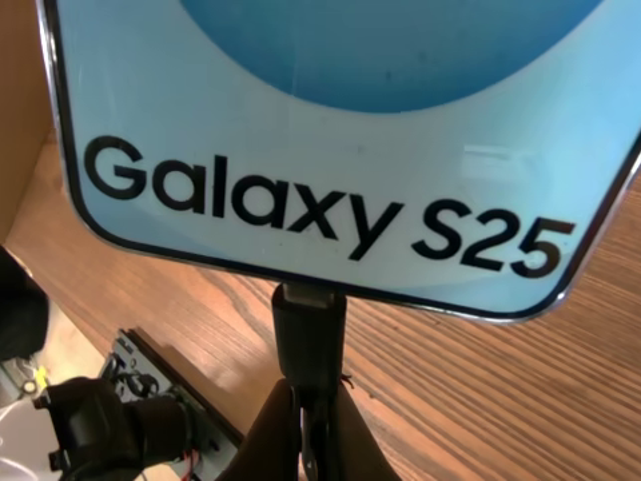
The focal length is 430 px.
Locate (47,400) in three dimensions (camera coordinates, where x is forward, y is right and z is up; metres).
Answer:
(0.325, -0.210, -0.123)

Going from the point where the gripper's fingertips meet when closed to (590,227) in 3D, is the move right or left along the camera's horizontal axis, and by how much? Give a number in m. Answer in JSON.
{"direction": "right", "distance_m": 0.036}

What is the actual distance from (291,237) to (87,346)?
2193 mm

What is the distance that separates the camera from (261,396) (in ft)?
1.388

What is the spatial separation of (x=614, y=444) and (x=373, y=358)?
6.84 inches

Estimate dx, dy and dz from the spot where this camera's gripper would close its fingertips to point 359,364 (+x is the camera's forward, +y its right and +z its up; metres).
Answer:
(0.283, 0.036, -0.073)

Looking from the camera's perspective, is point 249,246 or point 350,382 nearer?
point 249,246

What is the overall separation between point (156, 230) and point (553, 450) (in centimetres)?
33.0

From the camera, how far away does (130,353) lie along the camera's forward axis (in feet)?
1.641

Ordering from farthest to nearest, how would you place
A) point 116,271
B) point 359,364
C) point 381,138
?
point 116,271 → point 359,364 → point 381,138

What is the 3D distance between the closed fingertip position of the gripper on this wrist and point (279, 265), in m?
0.043

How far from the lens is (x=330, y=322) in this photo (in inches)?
2.99

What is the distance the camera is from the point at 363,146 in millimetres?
54

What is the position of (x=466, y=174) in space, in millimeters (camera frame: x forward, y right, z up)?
(52, 18, 8)

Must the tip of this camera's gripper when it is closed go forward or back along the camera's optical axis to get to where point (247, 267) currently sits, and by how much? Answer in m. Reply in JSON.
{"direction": "back", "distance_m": 0.029}

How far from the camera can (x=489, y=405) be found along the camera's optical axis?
1.055ft

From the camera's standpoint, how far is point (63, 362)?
78.21 inches

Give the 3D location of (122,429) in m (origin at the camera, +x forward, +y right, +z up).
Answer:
(0.343, -0.159, -0.152)

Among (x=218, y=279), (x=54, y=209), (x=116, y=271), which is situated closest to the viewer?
(x=218, y=279)

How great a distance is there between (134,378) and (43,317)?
6.736 ft

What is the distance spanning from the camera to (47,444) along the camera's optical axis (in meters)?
0.298

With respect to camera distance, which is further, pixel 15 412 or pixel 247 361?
pixel 247 361

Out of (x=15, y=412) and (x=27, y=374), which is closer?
(x=15, y=412)

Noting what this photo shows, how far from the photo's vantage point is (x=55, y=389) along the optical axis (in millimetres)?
337

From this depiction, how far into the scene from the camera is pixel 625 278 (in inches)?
11.55

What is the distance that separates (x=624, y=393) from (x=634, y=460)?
0.040 metres
